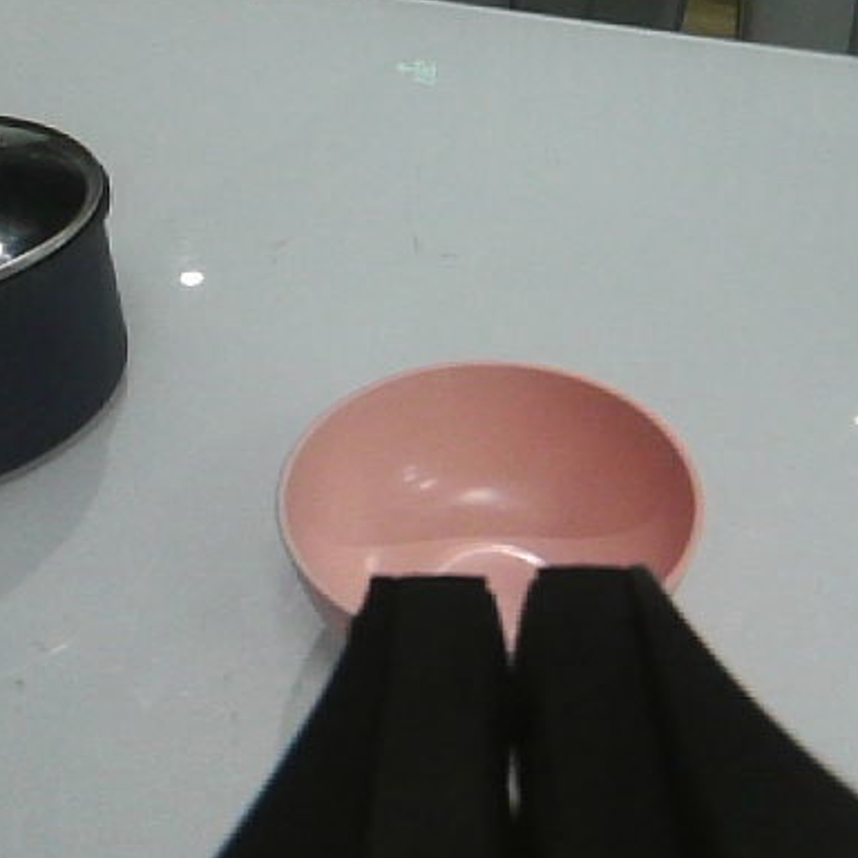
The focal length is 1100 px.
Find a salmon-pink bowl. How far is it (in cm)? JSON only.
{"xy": [499, 470], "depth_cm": 40.9}
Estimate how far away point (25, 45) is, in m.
0.82
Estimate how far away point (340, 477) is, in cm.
37.7
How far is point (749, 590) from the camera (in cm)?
39.2
